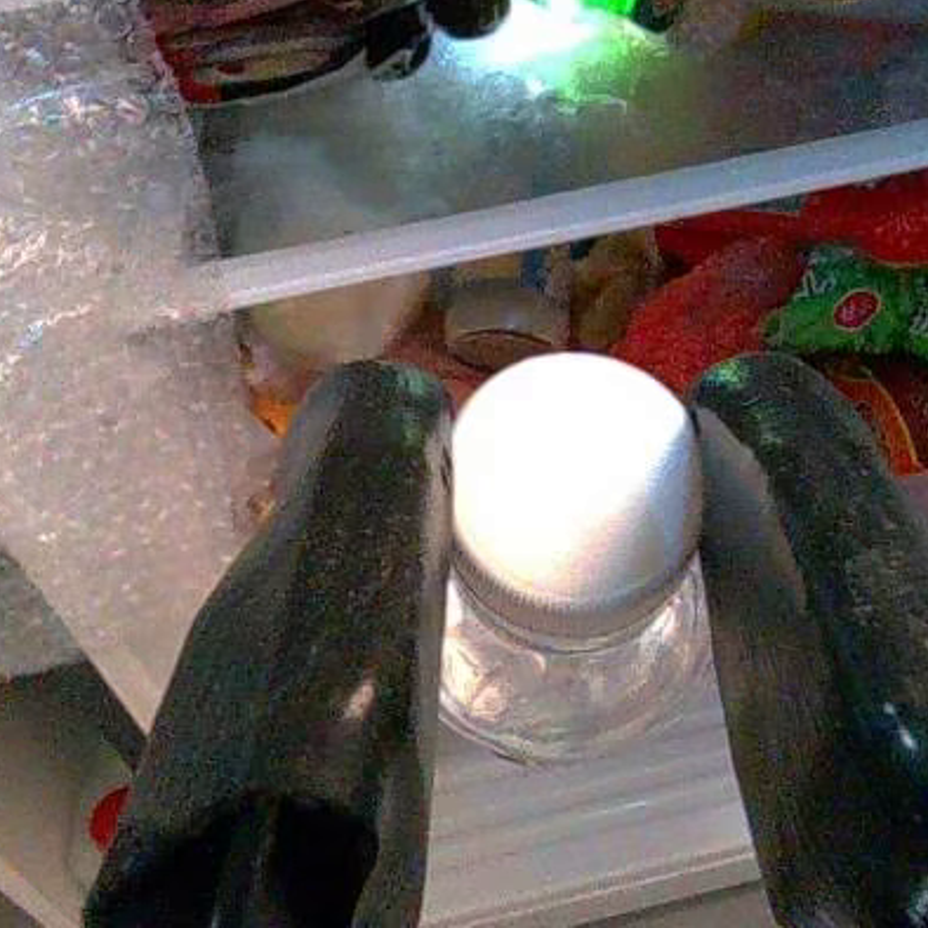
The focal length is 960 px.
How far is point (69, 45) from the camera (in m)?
0.275
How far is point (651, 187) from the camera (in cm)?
47.6
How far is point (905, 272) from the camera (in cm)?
53.6
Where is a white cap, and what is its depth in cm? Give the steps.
Location: (575, 455)
Opposite edges: (577, 354), (577, 637)
Span in the image = 637 - 354 = 283 px
True span ≈ 2.8 cm
Distance from the camera = focal length * true span / span in the image = 960 * 2.8 / 283 = 9.5 cm
